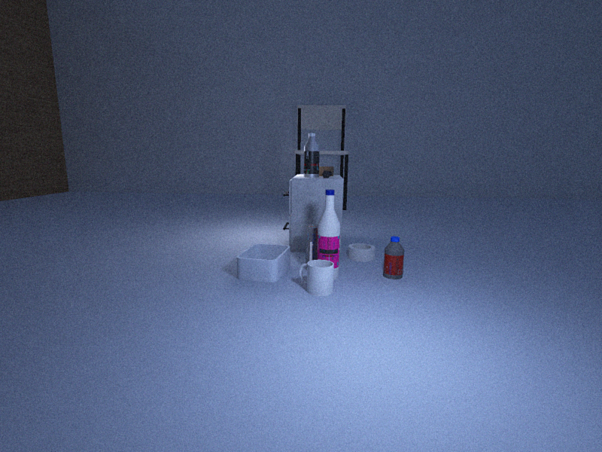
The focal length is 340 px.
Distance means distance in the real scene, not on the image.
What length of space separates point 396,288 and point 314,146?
0.720 metres

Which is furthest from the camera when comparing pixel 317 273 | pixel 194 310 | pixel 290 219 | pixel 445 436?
pixel 290 219

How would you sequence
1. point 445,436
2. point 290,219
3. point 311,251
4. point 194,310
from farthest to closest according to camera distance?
point 290,219 > point 311,251 > point 194,310 > point 445,436

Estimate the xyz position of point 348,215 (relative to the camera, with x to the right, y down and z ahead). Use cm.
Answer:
(34.7, -7.9, 249.4)

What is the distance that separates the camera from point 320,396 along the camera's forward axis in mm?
594

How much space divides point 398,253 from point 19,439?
1011mm

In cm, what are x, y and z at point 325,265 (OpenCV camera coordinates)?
(7.7, 12.5, 108.2)

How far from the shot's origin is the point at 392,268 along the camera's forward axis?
1.169 metres

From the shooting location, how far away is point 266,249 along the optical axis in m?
1.330

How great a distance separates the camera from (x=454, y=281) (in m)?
1.163

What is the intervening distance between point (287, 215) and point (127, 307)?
1603mm

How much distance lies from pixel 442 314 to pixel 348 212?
1.754 metres

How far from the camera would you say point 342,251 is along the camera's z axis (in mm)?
1523

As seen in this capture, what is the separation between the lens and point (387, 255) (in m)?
1.172

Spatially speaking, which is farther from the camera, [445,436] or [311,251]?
[311,251]

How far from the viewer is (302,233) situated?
58.37 inches

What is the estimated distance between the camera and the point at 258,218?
229.7 cm

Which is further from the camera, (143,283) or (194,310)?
(143,283)

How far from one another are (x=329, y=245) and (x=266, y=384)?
58.0 cm

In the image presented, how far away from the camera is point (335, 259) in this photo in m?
1.154

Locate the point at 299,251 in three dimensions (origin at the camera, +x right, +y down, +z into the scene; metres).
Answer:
(-0.005, 0.113, 1.499)

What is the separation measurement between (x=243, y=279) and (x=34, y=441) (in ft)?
2.284
